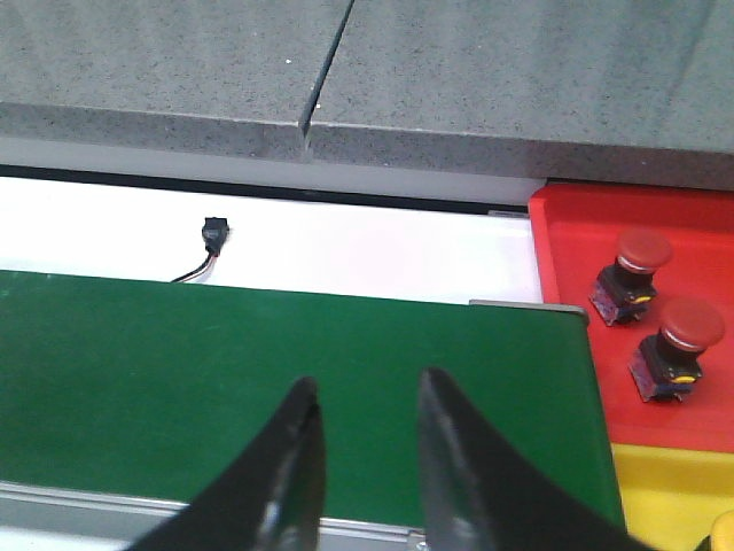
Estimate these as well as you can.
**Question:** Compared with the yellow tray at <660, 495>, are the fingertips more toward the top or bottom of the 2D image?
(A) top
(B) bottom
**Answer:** (A)

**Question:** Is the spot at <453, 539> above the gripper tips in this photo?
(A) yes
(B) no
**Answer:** (B)

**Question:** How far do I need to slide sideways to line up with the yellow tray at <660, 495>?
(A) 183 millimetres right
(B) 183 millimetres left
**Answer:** (A)

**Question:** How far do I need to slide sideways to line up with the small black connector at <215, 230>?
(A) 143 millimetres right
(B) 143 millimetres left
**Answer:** (B)

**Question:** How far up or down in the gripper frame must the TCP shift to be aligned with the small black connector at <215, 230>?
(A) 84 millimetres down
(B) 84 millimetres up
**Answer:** (A)

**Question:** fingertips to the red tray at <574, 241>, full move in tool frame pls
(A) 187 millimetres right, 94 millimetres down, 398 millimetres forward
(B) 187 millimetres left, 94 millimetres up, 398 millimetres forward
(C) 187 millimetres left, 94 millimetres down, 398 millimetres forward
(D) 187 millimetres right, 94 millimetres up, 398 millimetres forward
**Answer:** (A)

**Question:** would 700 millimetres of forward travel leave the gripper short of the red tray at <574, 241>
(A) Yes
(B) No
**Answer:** (B)

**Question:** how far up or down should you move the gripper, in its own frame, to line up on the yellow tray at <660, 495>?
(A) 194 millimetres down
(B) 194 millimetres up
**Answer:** (A)

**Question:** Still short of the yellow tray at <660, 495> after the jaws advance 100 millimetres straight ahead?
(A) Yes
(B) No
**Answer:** (A)

